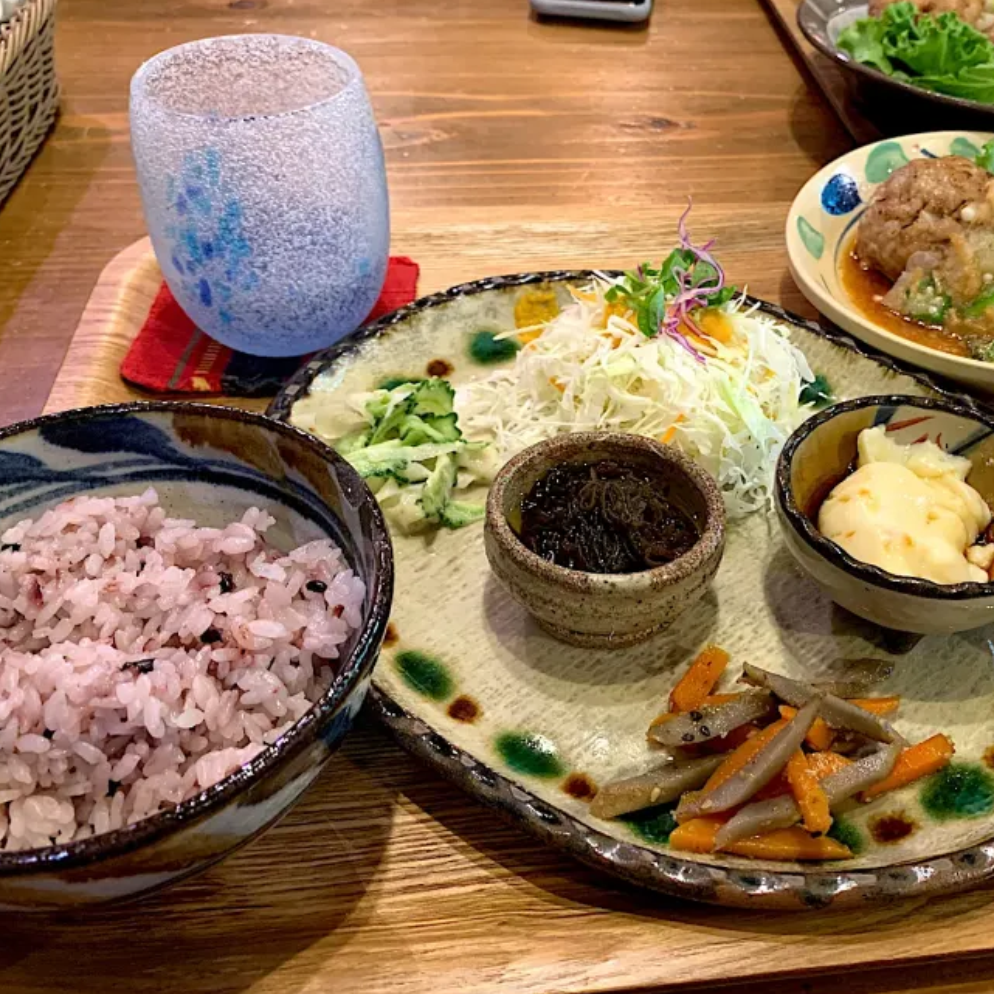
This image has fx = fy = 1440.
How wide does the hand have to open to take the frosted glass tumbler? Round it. Somewhere near 7cm.
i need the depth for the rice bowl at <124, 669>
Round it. Estimated at 32cm.
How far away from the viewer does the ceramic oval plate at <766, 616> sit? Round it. It's roughly 41cm from the lens.
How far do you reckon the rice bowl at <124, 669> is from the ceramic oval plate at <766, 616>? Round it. Roughly 17cm in a straight line.
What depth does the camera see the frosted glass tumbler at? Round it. The depth is 42cm.
